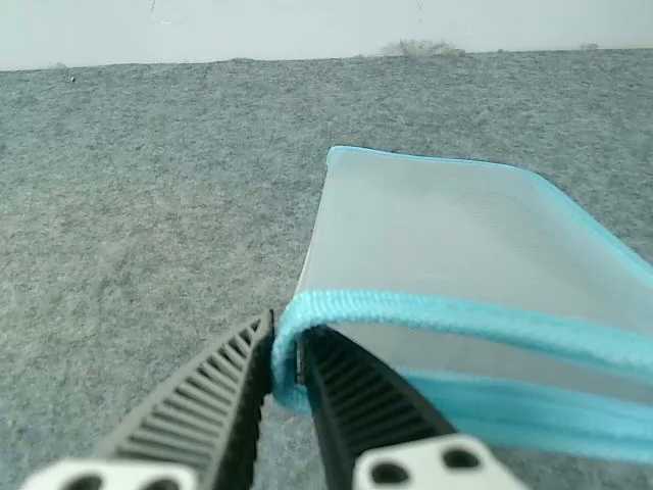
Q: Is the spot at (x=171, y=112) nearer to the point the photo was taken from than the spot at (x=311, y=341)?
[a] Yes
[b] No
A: b
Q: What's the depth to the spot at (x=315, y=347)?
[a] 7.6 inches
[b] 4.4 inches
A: b
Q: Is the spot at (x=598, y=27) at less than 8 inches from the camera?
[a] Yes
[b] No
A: b
